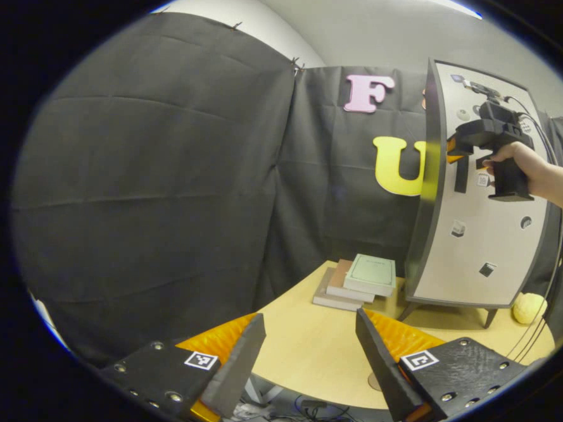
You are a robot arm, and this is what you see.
Question: What's the depth of point (x=284, y=127) in this frame?
1: 108.1 centimeters
2: 202.5 centimeters
Answer: 1

Question: What's the depth of point (x=263, y=304) in this frame?
1: 112.3 centimeters
2: 215.4 centimeters
3: 30.5 centimeters
4: 58.6 centimeters
Answer: 1

Question: What's the depth of point (x=260, y=246) in this frame?
1: 64.6 centimeters
2: 171.8 centimeters
3: 105.4 centimeters
4: 39.6 centimeters
Answer: 3

Question: What's the depth of point (x=183, y=217) in this frame?
1: 337.6 centimeters
2: 73.9 centimeters
3: 122.6 centimeters
4: 203.4 centimeters
Answer: 2

Question: What's the depth of point (x=238, y=84) in this frame?
1: 197.7 centimeters
2: 50.4 centimeters
3: 79.5 centimeters
4: 125.4 centimeters
Answer: 3

Question: What's the depth of point (x=246, y=343) in this frame?
1: 10.1 centimeters
2: 19.7 centimeters
Answer: 1

Question: Tell me if point (x=477, y=268) is nearer to the camera than 20 centimeters.
1: No
2: Yes
Answer: 1

